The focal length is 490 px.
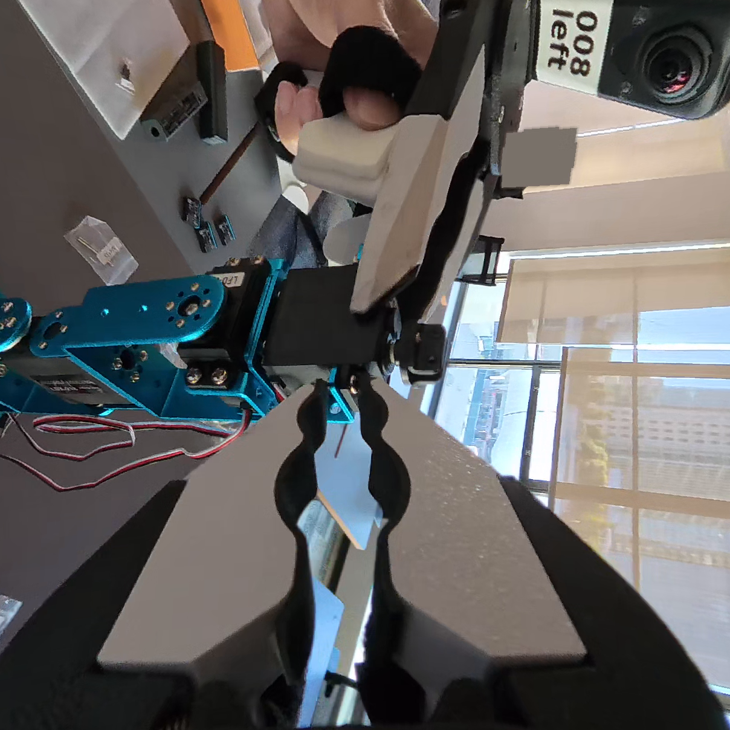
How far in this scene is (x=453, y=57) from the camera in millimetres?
168

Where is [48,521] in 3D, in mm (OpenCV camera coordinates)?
(-271, 137, 391)

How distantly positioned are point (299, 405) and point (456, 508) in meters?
0.048

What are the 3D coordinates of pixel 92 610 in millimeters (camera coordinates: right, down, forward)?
(-40, 36, 65)

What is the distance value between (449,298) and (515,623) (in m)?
5.013

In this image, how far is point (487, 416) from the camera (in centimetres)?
429.5

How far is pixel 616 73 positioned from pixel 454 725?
246 mm

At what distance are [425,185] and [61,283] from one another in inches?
14.66

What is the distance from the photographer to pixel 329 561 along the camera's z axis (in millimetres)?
3354

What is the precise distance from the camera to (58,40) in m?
0.797

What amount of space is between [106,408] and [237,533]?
0.171m

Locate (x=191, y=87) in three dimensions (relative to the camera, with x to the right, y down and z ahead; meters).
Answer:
(-0.341, -0.523, 1.016)

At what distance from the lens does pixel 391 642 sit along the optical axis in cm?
7.0

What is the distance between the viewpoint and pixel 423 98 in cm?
16.7

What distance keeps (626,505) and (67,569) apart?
377.8cm

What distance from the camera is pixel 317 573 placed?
3201 mm

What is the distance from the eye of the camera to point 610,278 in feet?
15.338

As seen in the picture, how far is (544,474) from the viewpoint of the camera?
12.302ft
